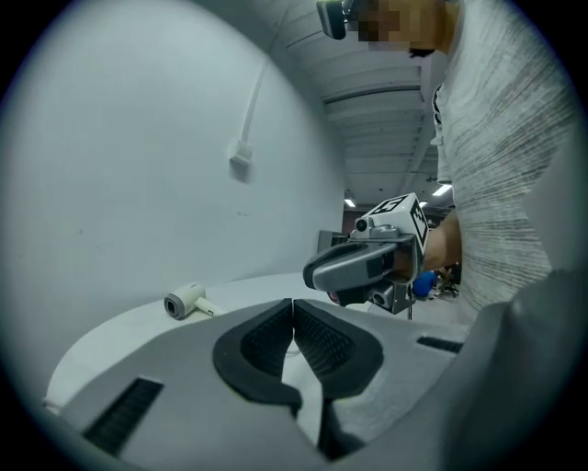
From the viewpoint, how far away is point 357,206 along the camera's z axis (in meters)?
4.57

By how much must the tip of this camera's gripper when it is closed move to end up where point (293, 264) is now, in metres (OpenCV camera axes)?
(0.000, 0.176, 0.922)

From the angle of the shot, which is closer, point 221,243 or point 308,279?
point 308,279

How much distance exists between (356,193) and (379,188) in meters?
0.81

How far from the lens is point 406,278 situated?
136mm

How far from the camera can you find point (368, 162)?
256.3 cm

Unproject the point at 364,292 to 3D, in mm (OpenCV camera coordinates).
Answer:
(94, 76, 162)

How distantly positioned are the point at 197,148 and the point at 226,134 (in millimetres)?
154

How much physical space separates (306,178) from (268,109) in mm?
571

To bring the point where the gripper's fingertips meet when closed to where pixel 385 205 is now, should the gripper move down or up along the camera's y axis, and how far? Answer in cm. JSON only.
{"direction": "up", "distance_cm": 9.9}

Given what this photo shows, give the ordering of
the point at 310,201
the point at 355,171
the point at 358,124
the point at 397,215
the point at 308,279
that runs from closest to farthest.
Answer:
the point at 308,279 < the point at 397,215 < the point at 310,201 < the point at 358,124 < the point at 355,171

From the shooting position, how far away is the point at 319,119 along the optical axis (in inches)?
47.79

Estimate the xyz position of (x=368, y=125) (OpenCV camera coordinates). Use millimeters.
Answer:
(1120, -1594, 1568)

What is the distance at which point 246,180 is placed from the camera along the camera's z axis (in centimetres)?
60.8

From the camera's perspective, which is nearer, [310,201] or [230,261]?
[230,261]

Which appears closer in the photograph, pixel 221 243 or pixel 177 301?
pixel 177 301

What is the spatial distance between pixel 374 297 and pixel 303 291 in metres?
0.45

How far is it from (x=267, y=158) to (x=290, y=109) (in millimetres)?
518

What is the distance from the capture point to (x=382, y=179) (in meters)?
3.30

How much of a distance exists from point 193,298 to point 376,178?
432.0cm

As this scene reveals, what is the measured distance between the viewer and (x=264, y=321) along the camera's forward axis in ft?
0.24

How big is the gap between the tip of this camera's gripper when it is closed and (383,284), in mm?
121

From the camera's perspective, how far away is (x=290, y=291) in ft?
1.86

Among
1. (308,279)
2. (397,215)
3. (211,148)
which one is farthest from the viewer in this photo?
(211,148)

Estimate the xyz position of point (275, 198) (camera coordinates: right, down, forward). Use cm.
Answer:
(-10.1, -21.1, 79.3)

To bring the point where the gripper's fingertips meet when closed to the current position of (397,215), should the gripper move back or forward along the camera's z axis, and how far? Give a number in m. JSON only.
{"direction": "forward", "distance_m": 0.040}

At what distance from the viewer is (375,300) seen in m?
0.16
